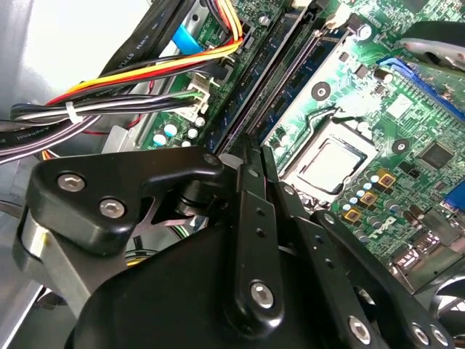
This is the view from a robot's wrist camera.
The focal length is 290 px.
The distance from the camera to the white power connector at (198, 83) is 15.3 cm.
